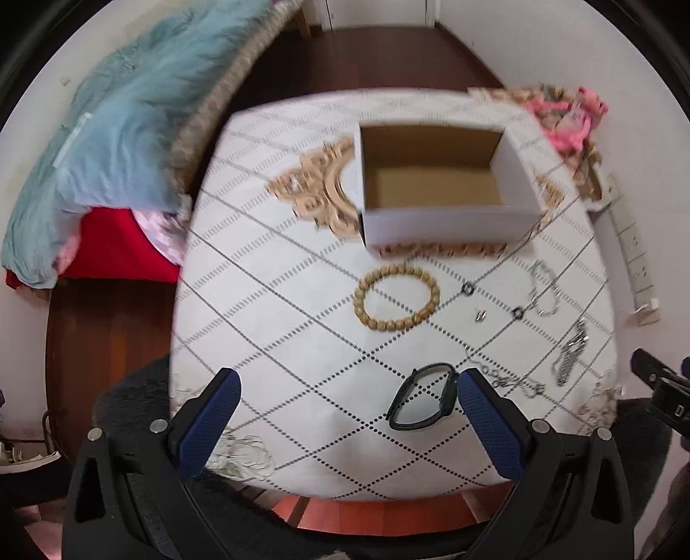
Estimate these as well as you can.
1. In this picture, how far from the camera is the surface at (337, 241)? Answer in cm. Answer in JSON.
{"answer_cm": 28}
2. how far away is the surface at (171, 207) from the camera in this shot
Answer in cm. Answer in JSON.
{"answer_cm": 37}
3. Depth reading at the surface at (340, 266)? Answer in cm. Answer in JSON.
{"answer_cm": 27}
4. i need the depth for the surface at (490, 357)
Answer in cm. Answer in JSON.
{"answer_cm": 23}
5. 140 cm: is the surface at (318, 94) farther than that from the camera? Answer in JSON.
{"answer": false}
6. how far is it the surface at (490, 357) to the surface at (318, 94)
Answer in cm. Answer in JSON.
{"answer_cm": 131}
